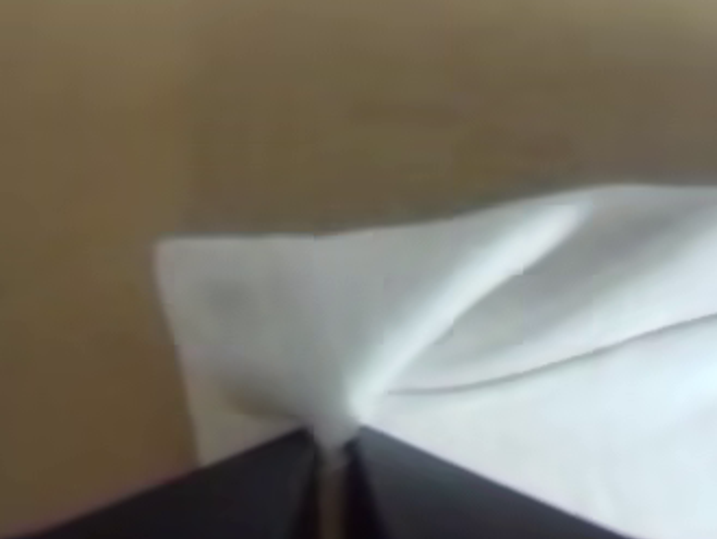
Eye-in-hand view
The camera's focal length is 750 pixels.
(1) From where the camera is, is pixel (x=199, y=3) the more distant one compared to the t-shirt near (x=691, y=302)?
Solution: Yes.
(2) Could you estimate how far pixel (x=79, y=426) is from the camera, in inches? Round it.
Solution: 7in.
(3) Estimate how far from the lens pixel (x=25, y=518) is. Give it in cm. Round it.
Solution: 17cm.
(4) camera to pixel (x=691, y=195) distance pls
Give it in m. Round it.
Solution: 0.18m.
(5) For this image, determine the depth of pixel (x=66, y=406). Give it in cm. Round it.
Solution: 18cm.
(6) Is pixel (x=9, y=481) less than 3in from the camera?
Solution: No.
